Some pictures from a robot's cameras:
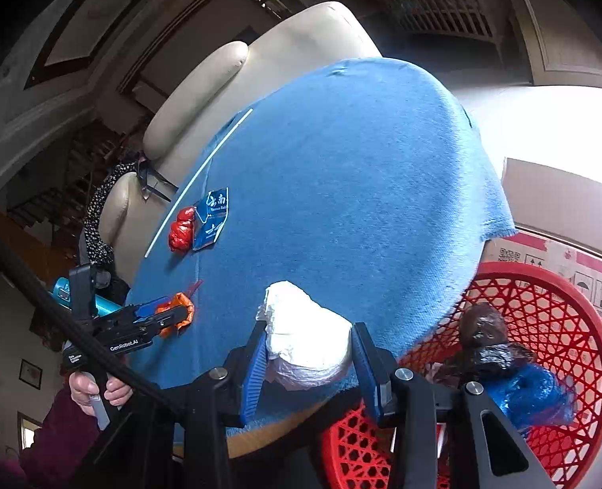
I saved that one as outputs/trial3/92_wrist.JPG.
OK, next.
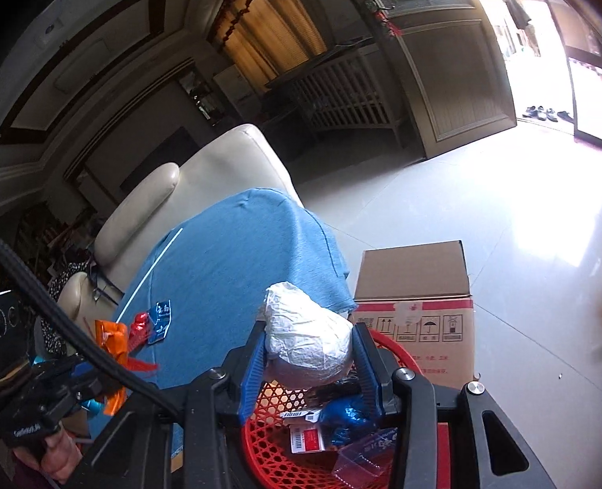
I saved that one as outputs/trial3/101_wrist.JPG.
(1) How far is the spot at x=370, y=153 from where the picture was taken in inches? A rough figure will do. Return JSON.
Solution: {"value_in": 74}
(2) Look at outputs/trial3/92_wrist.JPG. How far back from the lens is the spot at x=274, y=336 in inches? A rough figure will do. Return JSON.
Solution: {"value_in": 4}
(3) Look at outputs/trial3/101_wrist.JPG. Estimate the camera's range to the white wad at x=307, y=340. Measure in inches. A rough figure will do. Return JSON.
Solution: {"value_in": 4}
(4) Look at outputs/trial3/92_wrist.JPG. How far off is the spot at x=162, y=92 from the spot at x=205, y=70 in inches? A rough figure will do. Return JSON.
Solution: {"value_in": 172}
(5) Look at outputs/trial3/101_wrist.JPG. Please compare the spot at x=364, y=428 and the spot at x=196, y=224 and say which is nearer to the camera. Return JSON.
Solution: {"value": "spot at x=364, y=428"}
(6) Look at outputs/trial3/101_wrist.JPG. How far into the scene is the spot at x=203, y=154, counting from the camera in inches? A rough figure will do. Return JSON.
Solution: {"value_in": 35}
